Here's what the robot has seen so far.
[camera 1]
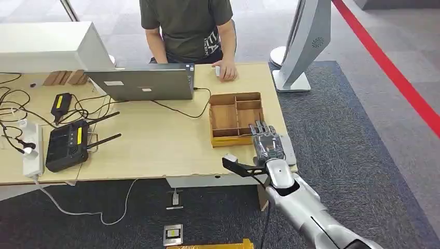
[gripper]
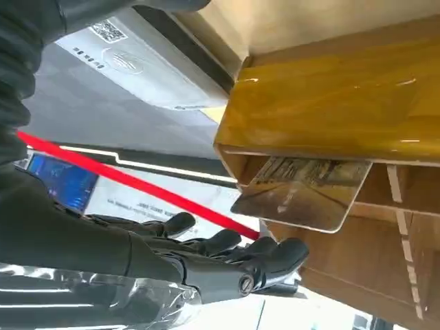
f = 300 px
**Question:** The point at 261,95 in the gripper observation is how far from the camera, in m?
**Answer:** 0.178m

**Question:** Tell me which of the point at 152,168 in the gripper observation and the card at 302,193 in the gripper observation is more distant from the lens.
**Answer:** the point at 152,168 in the gripper observation

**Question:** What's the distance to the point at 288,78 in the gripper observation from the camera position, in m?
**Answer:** 0.168m

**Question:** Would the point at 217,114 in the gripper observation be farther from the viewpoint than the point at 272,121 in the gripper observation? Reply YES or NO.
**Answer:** YES

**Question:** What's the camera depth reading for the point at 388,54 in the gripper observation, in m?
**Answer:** 0.132m

